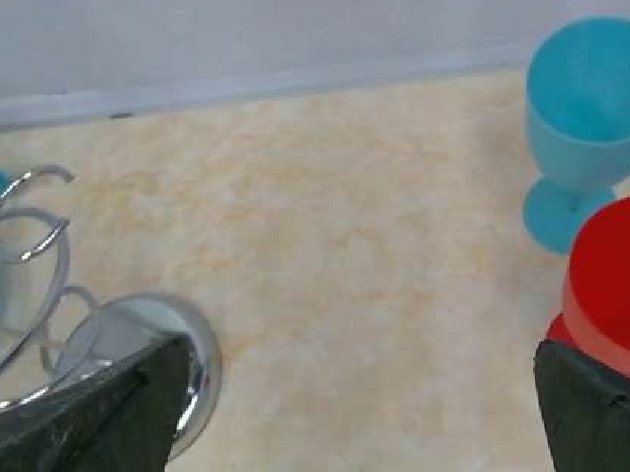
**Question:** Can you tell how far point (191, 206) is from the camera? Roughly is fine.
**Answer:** The depth is 56 centimetres.

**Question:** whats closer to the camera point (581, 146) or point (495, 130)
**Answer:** point (581, 146)

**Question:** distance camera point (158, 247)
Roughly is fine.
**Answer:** Its depth is about 55 centimetres.

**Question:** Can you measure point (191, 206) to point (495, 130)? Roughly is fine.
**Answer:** It's about 28 centimetres.

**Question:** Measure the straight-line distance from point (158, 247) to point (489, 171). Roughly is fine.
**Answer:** 30 centimetres or so.

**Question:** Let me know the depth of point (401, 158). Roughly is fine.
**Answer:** The depth is 52 centimetres.

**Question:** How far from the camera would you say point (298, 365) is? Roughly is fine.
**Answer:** 47 centimetres or so.

